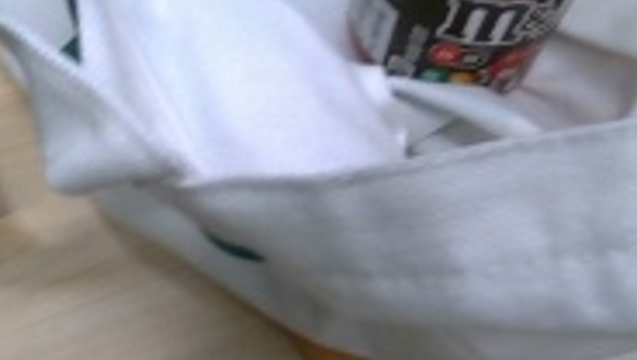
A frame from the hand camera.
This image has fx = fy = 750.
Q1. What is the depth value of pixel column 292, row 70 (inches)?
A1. 7.4 in.

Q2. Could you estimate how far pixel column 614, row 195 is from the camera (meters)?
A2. 0.136 m.

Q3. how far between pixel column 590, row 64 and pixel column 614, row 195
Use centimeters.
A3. 12.7 cm.

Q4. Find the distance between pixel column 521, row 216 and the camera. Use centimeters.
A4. 13.9 cm.

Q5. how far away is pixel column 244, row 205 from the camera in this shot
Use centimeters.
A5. 14.4 cm.

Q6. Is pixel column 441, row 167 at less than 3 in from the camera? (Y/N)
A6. N.

